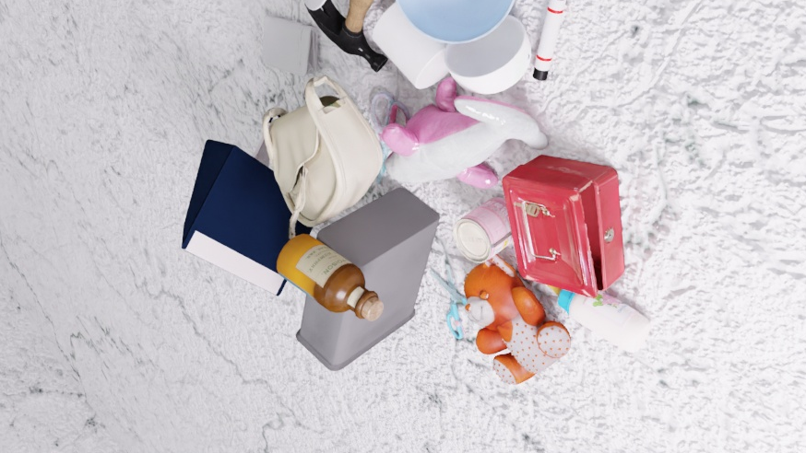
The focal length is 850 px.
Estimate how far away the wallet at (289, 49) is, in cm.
133.6
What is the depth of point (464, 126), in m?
1.055
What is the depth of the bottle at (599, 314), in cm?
109.2
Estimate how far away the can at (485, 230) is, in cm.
114.9
